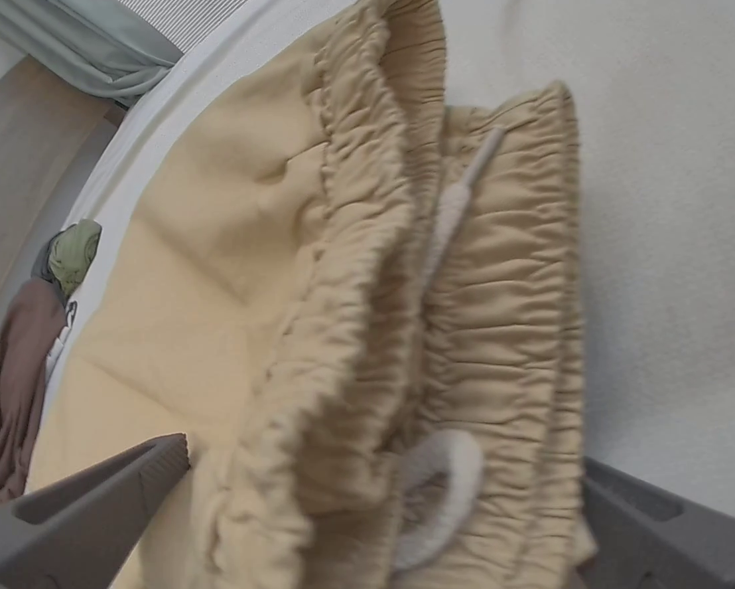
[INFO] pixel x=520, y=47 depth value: 11 centimetres
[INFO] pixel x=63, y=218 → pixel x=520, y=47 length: 121 centimetres
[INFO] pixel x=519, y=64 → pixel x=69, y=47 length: 142 centimetres
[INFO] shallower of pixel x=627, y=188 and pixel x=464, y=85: pixel x=627, y=188
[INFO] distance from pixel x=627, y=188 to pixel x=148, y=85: 139 centimetres
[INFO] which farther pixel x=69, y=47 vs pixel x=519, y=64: pixel x=69, y=47
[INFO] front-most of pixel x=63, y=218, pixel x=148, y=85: pixel x=63, y=218
